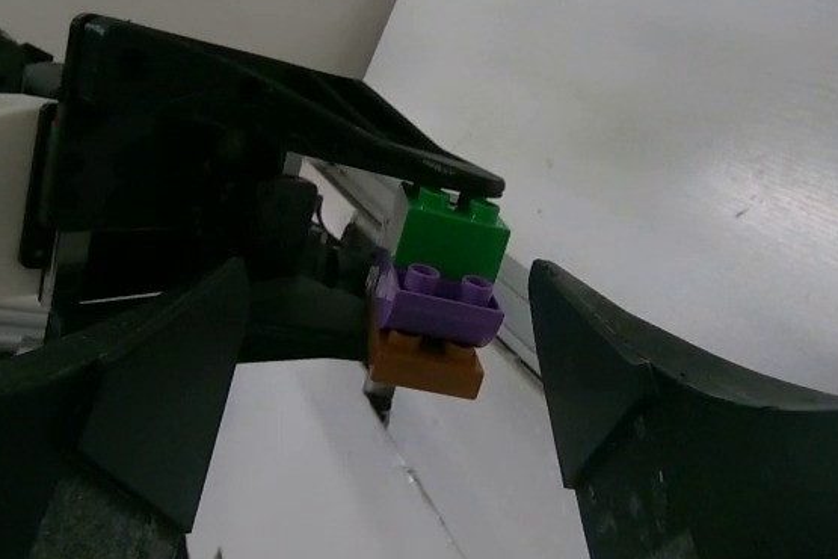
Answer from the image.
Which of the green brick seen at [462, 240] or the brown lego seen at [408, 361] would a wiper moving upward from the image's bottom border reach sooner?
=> The brown lego.
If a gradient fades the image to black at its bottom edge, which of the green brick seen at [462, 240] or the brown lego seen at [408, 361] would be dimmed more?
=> The brown lego.
